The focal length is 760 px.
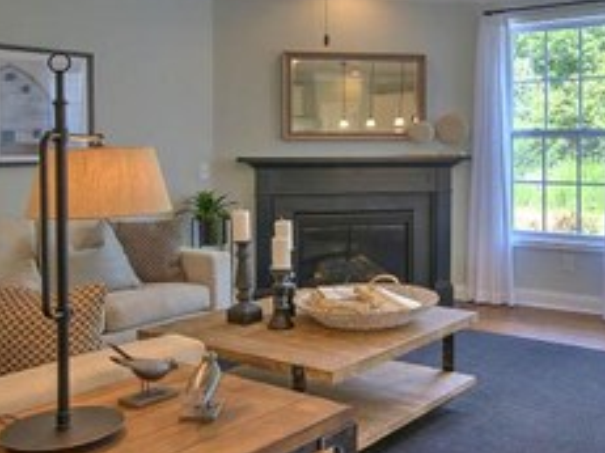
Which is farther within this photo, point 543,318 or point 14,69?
point 543,318

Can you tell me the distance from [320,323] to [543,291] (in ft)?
10.0

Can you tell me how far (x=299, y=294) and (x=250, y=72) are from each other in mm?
2584

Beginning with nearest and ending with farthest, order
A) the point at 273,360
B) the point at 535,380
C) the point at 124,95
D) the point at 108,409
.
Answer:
1. the point at 108,409
2. the point at 273,360
3. the point at 535,380
4. the point at 124,95

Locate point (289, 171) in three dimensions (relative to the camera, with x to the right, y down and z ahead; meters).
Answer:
(-0.07, -0.42, 5.71)

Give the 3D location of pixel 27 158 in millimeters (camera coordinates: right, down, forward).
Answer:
(-1577, -421, 4735)

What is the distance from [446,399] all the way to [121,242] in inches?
88.1

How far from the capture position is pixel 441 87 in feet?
19.4

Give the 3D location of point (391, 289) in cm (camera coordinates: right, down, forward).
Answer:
(44, 29, 368)

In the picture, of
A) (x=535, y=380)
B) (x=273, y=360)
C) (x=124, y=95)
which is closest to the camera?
(x=273, y=360)

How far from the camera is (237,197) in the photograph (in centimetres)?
579

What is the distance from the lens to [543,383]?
3.96 metres

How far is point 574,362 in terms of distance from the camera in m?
4.31

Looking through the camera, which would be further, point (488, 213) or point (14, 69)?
point (488, 213)

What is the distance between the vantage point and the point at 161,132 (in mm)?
5393

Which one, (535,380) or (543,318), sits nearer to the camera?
(535,380)

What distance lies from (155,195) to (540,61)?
4489 millimetres

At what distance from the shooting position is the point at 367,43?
5.80 m

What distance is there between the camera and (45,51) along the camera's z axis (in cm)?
476

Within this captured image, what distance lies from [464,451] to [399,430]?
1.08 feet

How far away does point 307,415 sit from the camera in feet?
6.29

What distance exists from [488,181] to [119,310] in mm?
3023

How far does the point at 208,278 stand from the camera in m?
4.69
